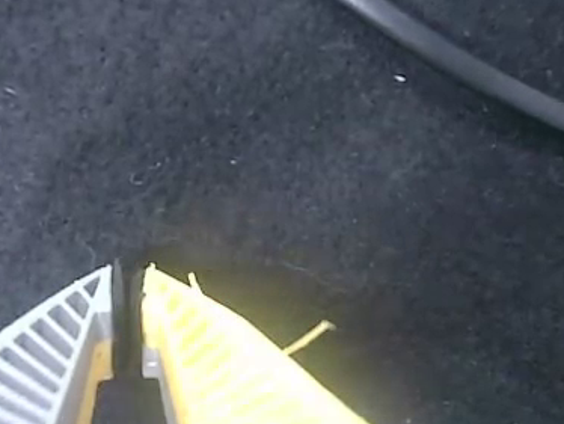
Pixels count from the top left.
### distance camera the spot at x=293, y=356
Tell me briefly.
Estimated at 12.6 centimetres.

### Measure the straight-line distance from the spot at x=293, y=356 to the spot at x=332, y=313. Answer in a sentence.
It's about 1.1 centimetres.

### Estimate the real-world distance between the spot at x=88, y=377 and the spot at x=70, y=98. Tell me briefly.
About 4.8 centimetres, straight-line.

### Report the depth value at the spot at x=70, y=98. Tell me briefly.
Somewhere near 11.6 centimetres.

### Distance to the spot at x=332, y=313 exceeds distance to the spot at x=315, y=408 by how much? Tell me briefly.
Approximately 3.7 centimetres.

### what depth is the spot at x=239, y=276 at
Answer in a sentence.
The depth is 12.4 centimetres.

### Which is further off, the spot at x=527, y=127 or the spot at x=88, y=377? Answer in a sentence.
The more distant is the spot at x=527, y=127.

